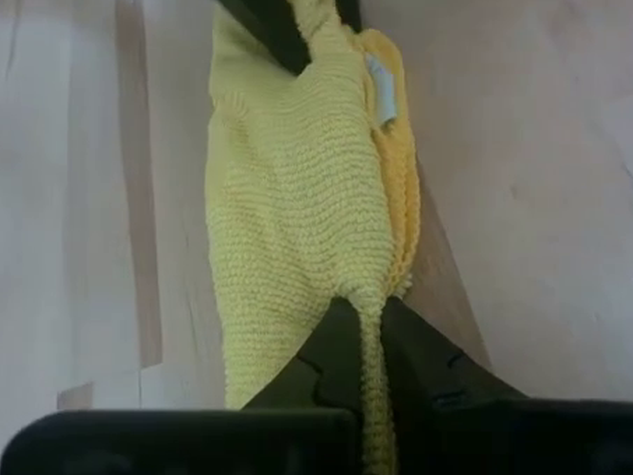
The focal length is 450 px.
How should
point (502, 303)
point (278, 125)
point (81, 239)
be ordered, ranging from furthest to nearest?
1. point (81, 239)
2. point (278, 125)
3. point (502, 303)

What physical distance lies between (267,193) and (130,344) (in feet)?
0.194

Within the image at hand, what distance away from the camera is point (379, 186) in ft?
0.349

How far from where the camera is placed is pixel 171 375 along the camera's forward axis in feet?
0.398

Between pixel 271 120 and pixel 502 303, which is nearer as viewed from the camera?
pixel 502 303

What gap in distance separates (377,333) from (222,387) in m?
0.049

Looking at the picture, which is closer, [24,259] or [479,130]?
[479,130]

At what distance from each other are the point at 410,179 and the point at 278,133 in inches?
1.46

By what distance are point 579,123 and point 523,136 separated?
0.012m

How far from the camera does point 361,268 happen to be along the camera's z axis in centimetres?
10.2

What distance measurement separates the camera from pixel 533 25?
114mm

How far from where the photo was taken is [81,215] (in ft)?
0.505

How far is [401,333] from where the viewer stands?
3.31 inches

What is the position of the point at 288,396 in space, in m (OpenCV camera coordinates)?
(-0.004, 0.021, 0.061)

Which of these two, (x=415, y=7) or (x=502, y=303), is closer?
(x=502, y=303)

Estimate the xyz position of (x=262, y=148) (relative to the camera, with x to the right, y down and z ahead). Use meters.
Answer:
(-0.015, -0.024, 0.123)

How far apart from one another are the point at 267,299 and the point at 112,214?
0.231ft

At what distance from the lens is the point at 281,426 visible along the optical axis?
0.035m

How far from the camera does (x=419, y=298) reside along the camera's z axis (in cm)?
10.3

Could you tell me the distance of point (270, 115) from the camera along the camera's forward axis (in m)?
0.125

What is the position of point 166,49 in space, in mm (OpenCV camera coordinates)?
(-55, -69, 165)

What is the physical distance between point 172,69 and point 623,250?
14.7 centimetres

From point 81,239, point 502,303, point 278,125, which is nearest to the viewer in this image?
point 502,303
